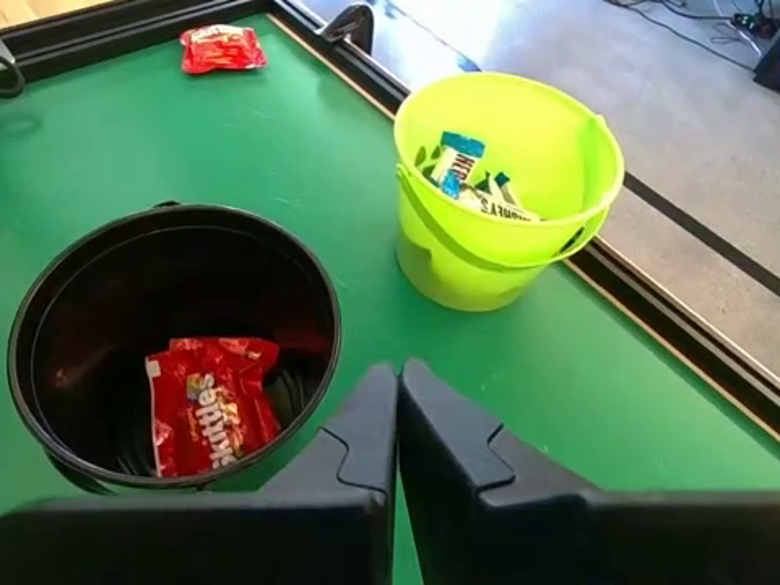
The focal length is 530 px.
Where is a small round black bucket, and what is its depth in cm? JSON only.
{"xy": [187, 270], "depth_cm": 30.9}
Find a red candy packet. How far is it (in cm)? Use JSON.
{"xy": [216, 423], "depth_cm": 30.1}
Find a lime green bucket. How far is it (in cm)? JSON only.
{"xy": [473, 254], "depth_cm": 32.0}
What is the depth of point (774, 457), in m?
0.347
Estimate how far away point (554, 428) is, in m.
0.348
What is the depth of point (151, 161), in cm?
46.0
